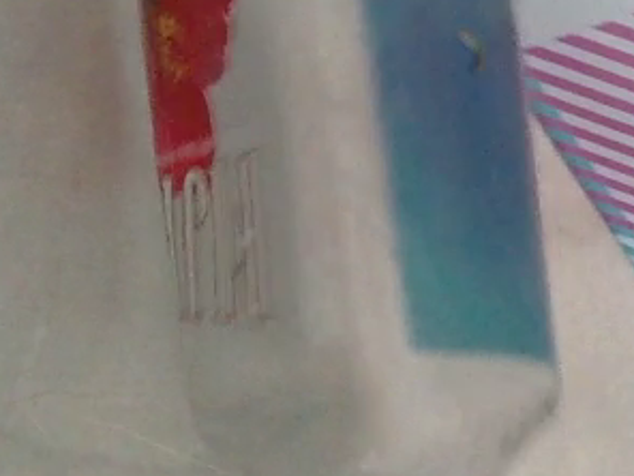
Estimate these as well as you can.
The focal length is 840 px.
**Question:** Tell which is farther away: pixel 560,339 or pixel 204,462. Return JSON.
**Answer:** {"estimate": "pixel 560,339"}

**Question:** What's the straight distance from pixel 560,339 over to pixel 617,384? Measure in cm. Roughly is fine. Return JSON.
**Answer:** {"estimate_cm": 4}

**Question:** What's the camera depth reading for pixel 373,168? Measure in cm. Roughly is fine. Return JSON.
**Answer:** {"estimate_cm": 10}

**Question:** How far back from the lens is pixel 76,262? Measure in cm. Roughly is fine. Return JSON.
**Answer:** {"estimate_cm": 14}

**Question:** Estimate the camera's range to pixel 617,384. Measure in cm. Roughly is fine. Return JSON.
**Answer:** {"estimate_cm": 26}

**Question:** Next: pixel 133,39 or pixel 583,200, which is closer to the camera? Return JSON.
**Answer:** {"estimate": "pixel 133,39"}

